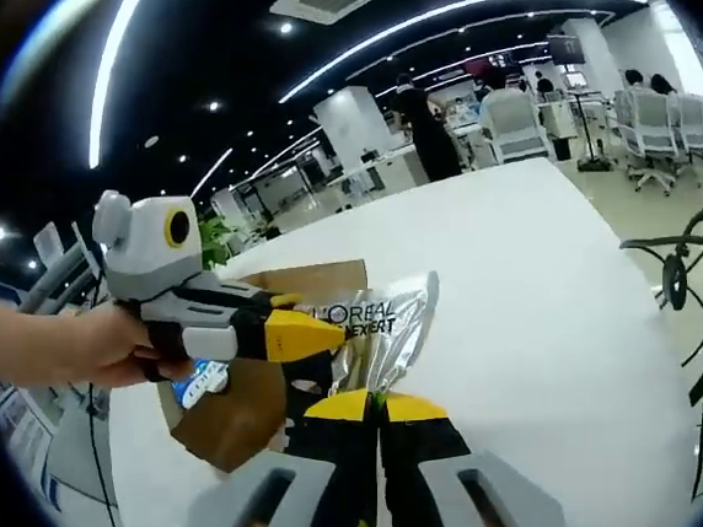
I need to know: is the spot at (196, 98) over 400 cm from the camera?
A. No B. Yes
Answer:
A
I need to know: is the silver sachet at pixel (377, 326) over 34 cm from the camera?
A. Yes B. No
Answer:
B
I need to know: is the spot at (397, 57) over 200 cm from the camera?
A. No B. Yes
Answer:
B
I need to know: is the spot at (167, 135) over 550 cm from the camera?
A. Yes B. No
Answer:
B
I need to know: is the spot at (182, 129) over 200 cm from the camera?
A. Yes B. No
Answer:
A
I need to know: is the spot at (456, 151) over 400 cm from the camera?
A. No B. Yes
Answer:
A
